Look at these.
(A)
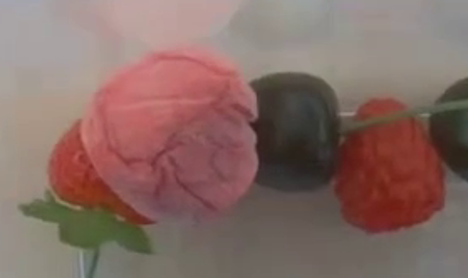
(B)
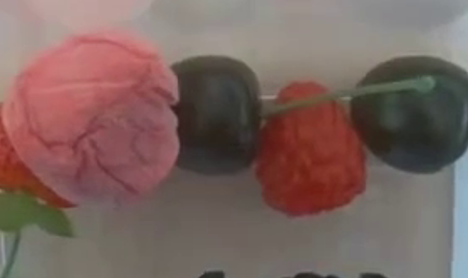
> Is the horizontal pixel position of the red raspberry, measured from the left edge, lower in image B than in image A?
yes
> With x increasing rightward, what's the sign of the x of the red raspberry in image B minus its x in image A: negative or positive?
negative
